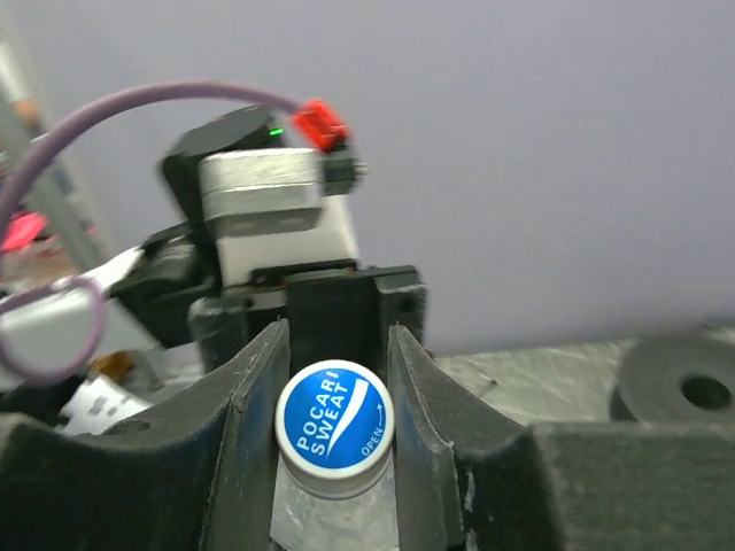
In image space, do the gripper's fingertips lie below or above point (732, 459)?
In the picture, the gripper's fingertips are above point (732, 459).

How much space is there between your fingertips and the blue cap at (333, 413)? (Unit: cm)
Around 3.3 centimeters, I'd say.

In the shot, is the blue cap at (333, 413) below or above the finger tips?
In the shot, the blue cap at (333, 413) is below the finger tips.

